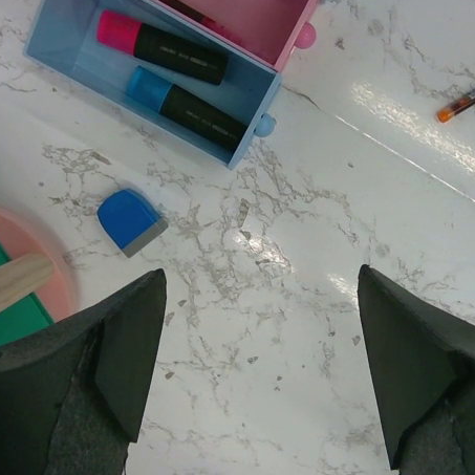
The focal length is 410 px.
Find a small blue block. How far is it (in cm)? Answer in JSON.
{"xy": [130, 221], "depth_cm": 35.7}
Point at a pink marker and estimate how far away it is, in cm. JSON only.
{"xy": [164, 44], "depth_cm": 32.8}
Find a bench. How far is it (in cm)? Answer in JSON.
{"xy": [343, 286], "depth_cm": 39.2}
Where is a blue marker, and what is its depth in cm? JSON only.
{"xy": [186, 105], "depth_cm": 33.9}
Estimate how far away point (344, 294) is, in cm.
39.4
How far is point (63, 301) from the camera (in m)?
0.366
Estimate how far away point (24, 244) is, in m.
0.354
